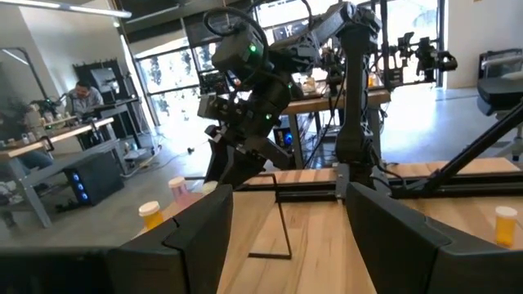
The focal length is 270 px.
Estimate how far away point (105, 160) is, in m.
3.17
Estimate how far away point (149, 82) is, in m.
5.06
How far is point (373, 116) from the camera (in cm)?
185.7
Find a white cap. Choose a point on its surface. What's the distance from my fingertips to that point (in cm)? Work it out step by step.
Where the fingertips would meet: pixel (288, 195), depth ≈ 11.0 cm
White cap: pixel (149, 208), depth ≈ 36.3 cm
Forward = object depth − fingertip depth = 36.3 − 11.0 = 25.3 cm
Right of the fingertips ≈ -16.7 cm
Down from the fingertips ≈ 6.2 cm
Distance = √(forward² + right² + down²) = √(25.3² + (-16.7)² + 6.2²) = 30.9 cm
